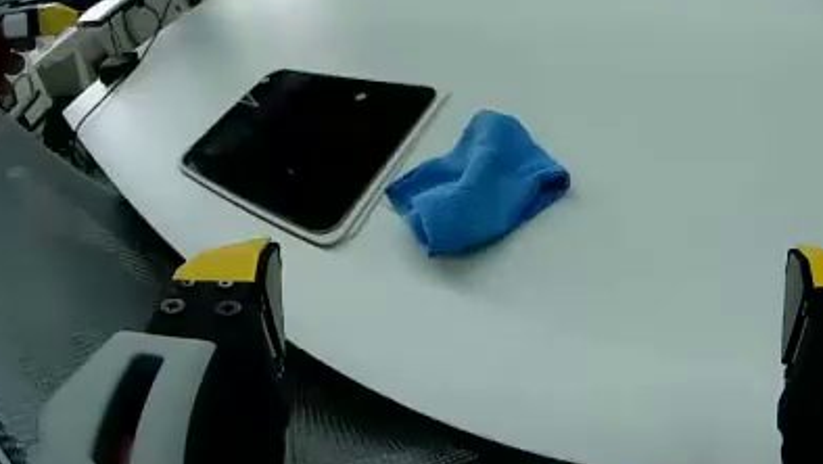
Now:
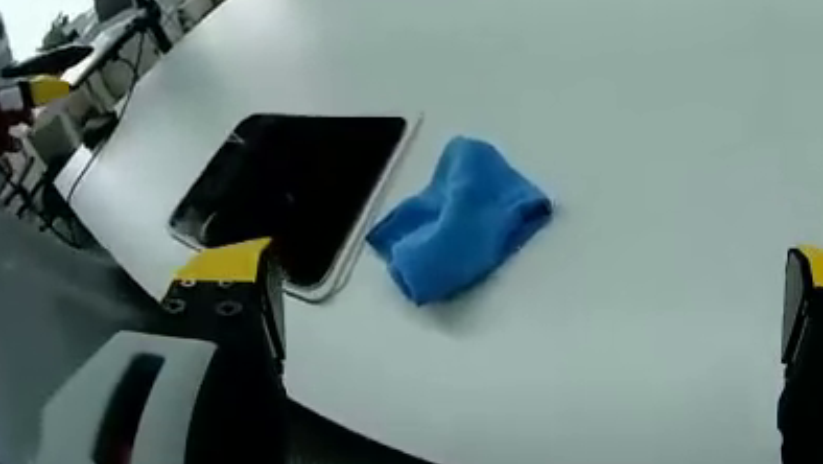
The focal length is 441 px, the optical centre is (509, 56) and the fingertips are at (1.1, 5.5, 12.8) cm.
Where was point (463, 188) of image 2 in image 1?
[488, 153]
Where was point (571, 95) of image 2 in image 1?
[595, 87]
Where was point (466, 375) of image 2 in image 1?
[470, 331]
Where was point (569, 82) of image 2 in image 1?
[594, 76]
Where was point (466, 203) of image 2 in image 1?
[489, 167]
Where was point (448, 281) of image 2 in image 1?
[465, 236]
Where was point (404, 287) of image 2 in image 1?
[421, 235]
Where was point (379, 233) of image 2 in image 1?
[398, 187]
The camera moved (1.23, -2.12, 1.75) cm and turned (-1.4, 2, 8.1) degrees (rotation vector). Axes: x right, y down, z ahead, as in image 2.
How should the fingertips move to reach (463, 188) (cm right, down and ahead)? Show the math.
Match in image 1: (488, 153)
Lens distortion: small
With the camera's turn undone = (488, 153) rotated by (1.4, -2, -8.1) degrees = (486, 145)
Disparity in y = 145 - 188 = -43 px
Pixels from centre = 145 - 56 = 89 px
Depth = (focal length × move down - pixels from centre × move ahead) / disparity = (441 × (-2.12) - 89 × 1.75) / (-43) = (-934.92 - 155.75) / (-43) = -1090.67 / (-43) = 25.4 cm
Right of the camera ≈ -2.8 cm
Down from the camera ≈ 7.8 cm
From the fingertips = (right, down, depth) - fingertips = (-2.8, 7.8, 25.4) - (1.1, 5.5, 12.8) = (-3.9, 2.3, 12.6) cm
Would the fingertips close on that exact spot? no
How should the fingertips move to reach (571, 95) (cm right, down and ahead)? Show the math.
Match in image 1: (595, 87)
Lens distortion: small
With the camera's turn undone = (595, 87) rotated by (1.4, -2, -8.1) degrees = (582, 65)
Disparity in y = 65 - 95 = -30 px
Pixels from centre = 65 - 56 = 9 px
Depth = (focal length × move down - pixels from centre × move ahead) / disparity = (441 × (-2.12) - 9 × 1.75) / (-30) = (-934.92 - 15.75) / (-30) = -950.67 / (-30) = 31.7 cm
Right of the camera = (x - centre x) × depth / focal length = (571 - 509) × 31.7 / 441 = 4.5 cm
Down from the camera = (y - centre y) × depth / focal length = (95 - 56) × 31.7 / 441 = 2.8 cm
From the fingertips = (right, down, depth) - fingertips = (4.5, 2.8, 31.7) - (1.1, 5.5, 12.8) = (3.4, -2.7, 18.9) cm
Would the fingertips close on that exact spot? no
